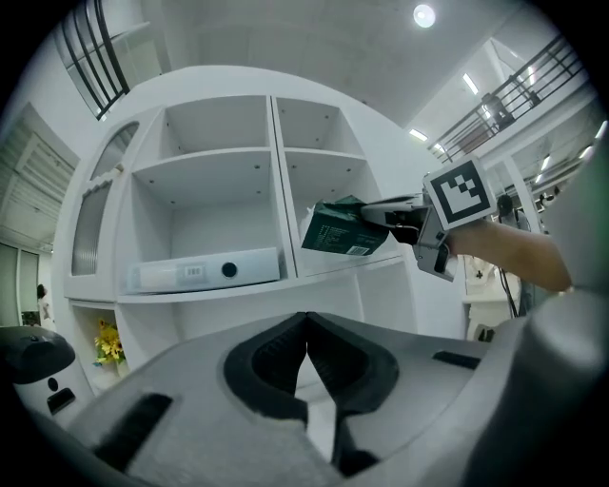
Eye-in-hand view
Input: Depth estimate for the surface at <411, 143>, please.
(a) 102 cm (b) 173 cm
Output: a
Input: Please compare the pack located at <342, 228> and the surface at <350, 159> and say which is nearer to the camera.
(a) the pack located at <342, 228> (b) the surface at <350, 159>
Output: a
Input: Distance between the pack located at <342, 228> and the surface at <424, 288> please
(a) 77 cm (b) 129 cm
Output: a
Input: Quick one: depth of the surface at <424, 288>?
(a) 33 cm (b) 63 cm
Output: b
Input: The surface at <340, 296> and the surface at <407, 162>: which of them is farther from the lens?
(a) the surface at <407, 162> (b) the surface at <340, 296>
Output: a
Input: please estimate depth for the surface at <348, 180>
(a) 49 cm (b) 28 cm
Output: a
Input: Please report the distance between the lens and the surface at <418, 244>.
(a) 17 cm (b) 38 cm
Output: a
